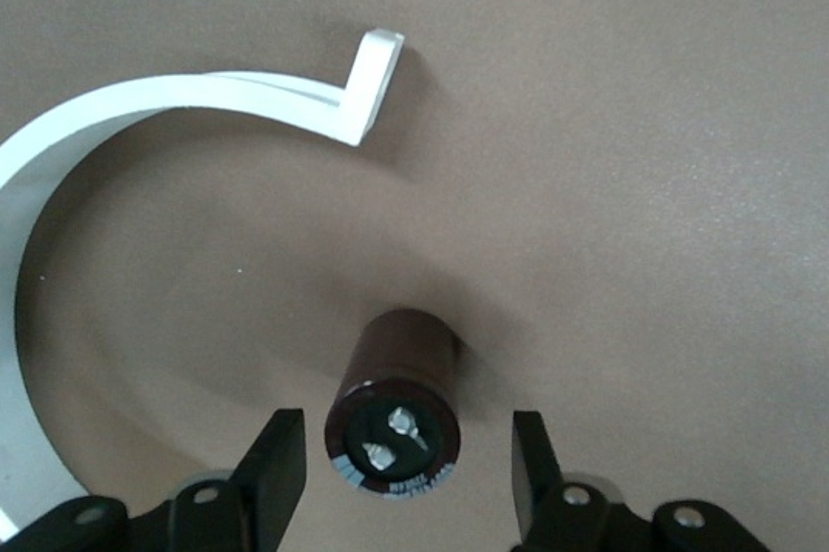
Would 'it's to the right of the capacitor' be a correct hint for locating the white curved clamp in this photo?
no

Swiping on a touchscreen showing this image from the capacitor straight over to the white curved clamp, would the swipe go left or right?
left

